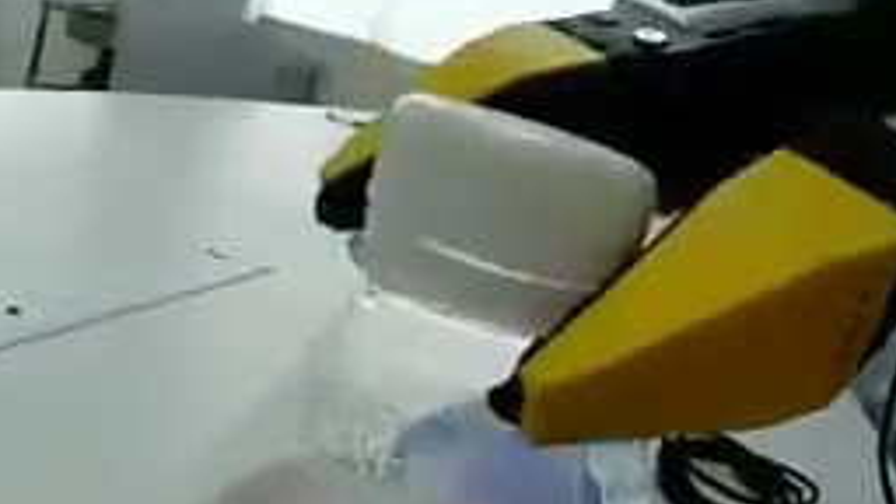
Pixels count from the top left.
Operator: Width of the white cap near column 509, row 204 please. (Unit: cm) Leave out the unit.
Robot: 2.7
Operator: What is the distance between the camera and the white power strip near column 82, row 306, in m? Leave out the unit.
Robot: 0.402
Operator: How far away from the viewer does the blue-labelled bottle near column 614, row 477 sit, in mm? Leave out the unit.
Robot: 364
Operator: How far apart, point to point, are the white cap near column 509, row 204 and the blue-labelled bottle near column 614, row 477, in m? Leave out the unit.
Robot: 0.333
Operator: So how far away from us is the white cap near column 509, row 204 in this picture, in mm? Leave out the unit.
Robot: 72
